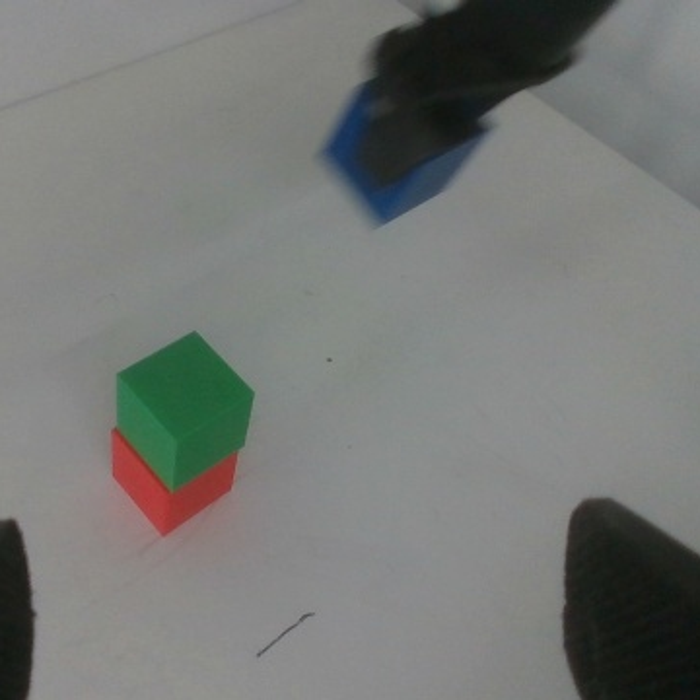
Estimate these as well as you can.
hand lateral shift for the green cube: 5.0 centimetres to the left.
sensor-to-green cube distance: 43.9 centimetres.
